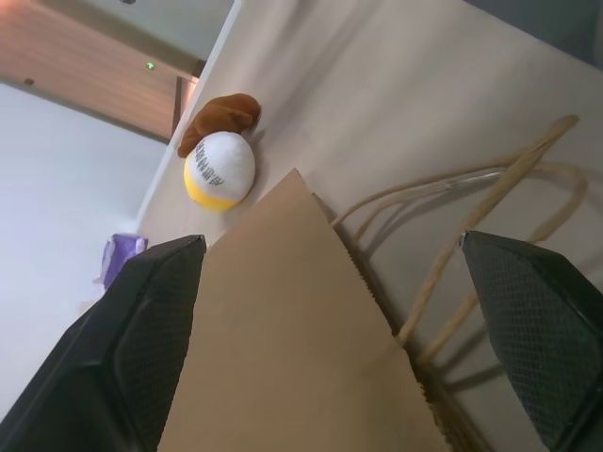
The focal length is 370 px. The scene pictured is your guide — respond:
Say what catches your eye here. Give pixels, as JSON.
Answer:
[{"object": "bag", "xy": [291, 330]}]

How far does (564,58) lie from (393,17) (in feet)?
0.442

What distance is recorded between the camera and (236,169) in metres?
0.336

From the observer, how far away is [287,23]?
410 millimetres

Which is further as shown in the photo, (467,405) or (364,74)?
(364,74)

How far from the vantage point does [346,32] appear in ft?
0.956

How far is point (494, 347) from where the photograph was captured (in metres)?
0.086

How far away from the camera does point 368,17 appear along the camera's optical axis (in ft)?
0.883

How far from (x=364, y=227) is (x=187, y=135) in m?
0.251

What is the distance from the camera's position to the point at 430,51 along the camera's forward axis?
0.202 meters

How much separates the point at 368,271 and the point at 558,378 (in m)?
0.127

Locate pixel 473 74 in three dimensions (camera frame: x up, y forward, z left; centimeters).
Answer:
(7.1, 17.2, -8.0)

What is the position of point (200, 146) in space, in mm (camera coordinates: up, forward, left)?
(74, 343, 95)

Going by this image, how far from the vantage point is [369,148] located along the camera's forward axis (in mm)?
222

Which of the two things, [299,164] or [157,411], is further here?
[299,164]

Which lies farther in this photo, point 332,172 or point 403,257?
point 332,172

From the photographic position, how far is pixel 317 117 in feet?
0.957

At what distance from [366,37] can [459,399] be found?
0.782 feet
